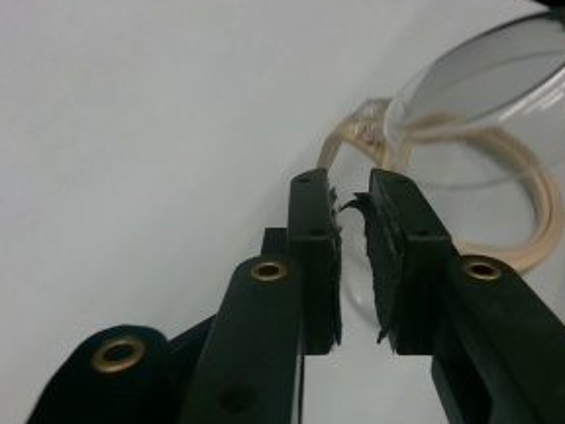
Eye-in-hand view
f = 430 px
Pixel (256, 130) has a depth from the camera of 30.0 centimetres.
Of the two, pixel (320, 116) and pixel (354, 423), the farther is pixel (320, 116).
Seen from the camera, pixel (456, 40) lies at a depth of 38.7 centimetres.
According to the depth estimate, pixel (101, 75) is 31.4 centimetres from the camera.
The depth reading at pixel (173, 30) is 35.0 centimetres.
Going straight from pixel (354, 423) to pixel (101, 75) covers 28.1 centimetres.
